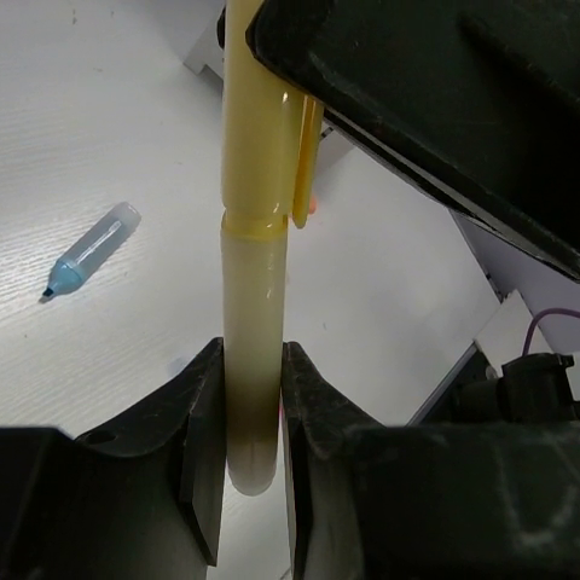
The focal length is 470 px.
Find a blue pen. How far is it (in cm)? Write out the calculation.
Location: (81, 260)
Edges: (77, 241), (100, 264)
Apparent span = √((100 - 77)² + (264 - 241)²) = 33 px
Real span ≈ 2.3 cm
Distance from the camera = focal length × real span / apparent span = 470 × 2.3 / 33 = 32.8 cm
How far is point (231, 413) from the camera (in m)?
0.097
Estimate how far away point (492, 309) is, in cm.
71.4
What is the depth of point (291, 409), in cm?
9.1
